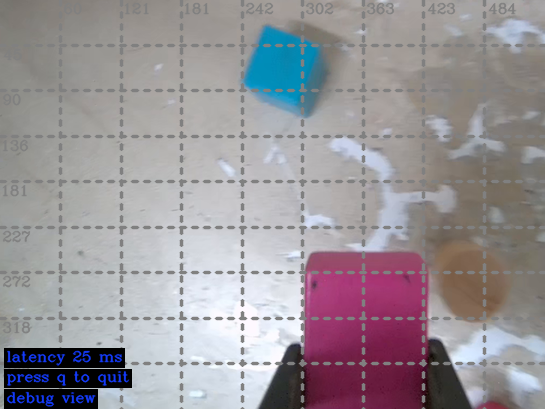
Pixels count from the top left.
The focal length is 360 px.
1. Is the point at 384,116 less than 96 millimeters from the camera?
no
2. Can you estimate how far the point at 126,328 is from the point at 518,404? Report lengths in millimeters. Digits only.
203
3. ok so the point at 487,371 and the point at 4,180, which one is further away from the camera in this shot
point at 4,180
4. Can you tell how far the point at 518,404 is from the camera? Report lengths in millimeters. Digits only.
168
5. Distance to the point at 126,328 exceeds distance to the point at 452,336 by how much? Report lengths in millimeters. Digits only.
46
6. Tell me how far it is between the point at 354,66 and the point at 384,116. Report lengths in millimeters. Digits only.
31
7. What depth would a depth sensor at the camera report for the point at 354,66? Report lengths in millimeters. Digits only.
187
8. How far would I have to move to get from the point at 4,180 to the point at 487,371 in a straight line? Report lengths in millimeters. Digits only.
276
